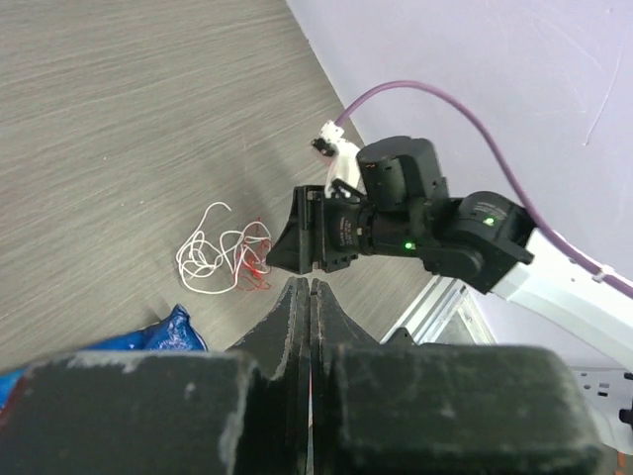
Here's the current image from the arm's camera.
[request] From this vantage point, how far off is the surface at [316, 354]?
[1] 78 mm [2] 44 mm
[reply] 1
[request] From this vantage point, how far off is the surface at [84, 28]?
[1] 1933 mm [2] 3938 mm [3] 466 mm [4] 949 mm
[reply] 3
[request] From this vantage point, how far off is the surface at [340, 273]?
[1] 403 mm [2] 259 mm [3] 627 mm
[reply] 3
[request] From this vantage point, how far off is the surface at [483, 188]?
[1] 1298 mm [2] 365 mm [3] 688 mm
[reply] 3
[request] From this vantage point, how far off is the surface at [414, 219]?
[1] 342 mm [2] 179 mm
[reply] 1
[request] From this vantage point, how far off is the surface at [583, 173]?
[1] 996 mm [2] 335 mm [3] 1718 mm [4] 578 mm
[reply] 4
